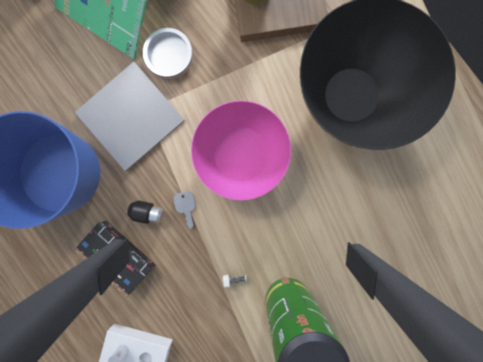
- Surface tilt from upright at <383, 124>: 40°
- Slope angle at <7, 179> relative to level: 79°
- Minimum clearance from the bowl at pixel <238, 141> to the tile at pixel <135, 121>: 3.7 centimeters
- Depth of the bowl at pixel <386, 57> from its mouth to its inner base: 6.5 centimeters
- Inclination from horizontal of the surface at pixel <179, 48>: 0°
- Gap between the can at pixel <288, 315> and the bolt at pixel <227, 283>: 2.6 centimeters
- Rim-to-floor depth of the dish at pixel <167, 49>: 0.9 centimeters
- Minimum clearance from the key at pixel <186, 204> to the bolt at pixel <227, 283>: 6.6 centimeters
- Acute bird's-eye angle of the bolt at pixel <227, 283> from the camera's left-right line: 9°
